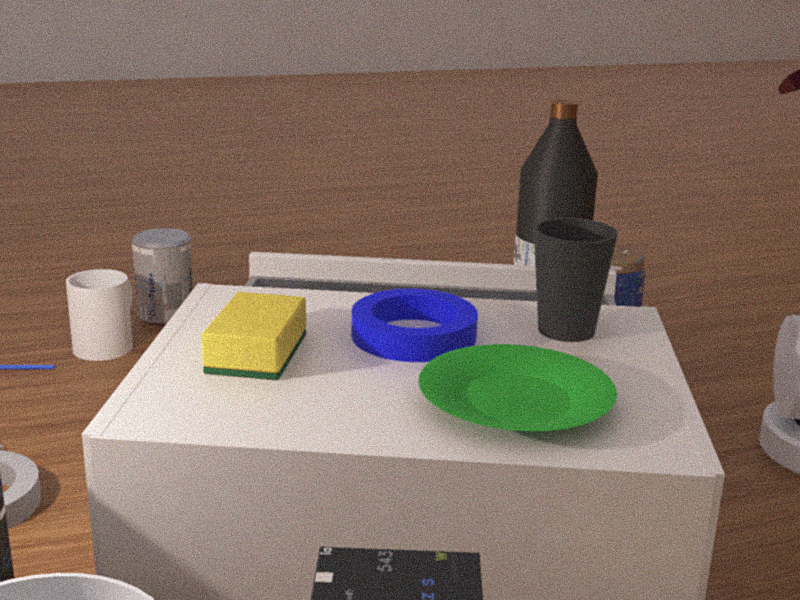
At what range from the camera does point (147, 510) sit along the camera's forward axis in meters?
0.73

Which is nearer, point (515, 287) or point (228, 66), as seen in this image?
point (515, 287)

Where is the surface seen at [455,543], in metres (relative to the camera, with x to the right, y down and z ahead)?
(0.039, 0.172, 0.724)

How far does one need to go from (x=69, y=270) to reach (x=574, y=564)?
39.82 inches

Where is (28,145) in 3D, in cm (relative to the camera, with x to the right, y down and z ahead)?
(-81.1, -33.7, 223.4)

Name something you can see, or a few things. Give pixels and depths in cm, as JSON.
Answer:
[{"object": "sponge", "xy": [254, 336], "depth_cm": 80.0}]

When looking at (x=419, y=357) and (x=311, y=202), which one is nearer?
(x=419, y=357)

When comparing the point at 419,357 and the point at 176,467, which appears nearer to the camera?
the point at 176,467

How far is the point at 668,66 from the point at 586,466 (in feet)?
10.38

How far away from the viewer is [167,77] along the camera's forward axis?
3106mm

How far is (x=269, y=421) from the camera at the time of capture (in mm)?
746

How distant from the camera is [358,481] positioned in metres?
0.71

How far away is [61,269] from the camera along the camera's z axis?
1501 millimetres

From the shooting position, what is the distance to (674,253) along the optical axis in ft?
5.39

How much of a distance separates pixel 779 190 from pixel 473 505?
1.54 meters

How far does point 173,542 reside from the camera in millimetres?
743

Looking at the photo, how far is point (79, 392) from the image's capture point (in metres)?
1.13

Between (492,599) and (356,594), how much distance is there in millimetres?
288
